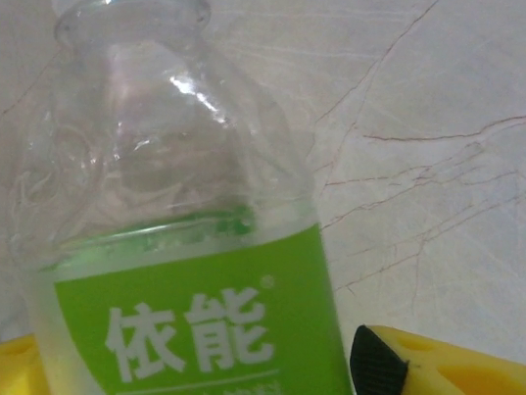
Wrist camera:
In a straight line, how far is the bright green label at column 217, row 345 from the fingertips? 1.4 inches
